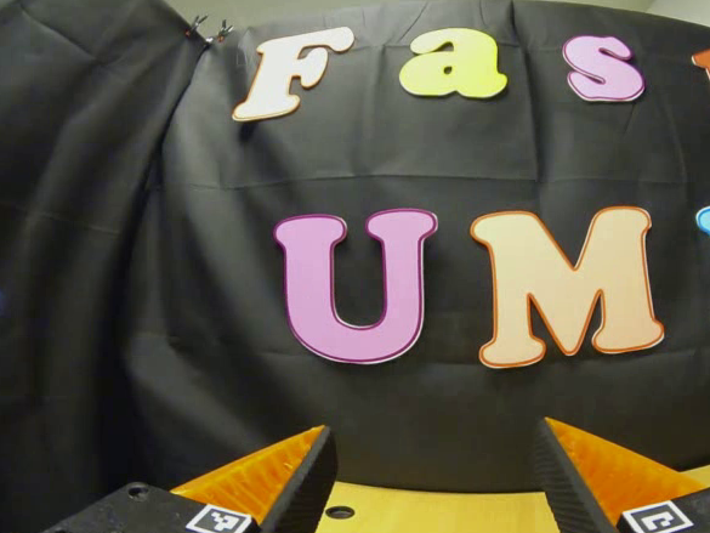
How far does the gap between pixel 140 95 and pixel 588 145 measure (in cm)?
103.6

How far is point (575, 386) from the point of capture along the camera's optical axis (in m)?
0.560

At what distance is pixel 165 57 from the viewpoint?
83.9cm

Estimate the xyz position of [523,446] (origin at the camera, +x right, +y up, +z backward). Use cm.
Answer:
(28.5, -37.6, -58.5)

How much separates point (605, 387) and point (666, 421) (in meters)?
0.158

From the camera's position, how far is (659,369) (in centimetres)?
50.3

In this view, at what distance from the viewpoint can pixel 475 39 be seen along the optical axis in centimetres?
75.5

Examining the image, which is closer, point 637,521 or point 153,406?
point 637,521

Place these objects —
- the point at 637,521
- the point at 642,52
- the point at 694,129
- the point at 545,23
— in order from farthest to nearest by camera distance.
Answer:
the point at 545,23, the point at 642,52, the point at 694,129, the point at 637,521

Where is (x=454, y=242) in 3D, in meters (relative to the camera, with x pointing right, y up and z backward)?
(0.169, 0.047, -0.646)

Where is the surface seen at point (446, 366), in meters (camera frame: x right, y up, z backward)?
(0.150, -0.195, -0.630)

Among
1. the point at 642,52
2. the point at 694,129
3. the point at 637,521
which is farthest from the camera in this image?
the point at 642,52

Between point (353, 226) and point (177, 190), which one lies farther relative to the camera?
point (177, 190)

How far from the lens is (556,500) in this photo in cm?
9.7

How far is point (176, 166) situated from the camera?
81.6cm

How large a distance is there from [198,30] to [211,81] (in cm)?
43.0

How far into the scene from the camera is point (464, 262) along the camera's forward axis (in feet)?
2.087

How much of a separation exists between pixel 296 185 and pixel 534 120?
50.2cm

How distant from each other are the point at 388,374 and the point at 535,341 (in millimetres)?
262

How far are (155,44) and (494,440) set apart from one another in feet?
4.376

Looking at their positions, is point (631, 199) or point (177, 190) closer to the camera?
point (631, 199)

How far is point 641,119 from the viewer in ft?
1.921

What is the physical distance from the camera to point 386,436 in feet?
2.149
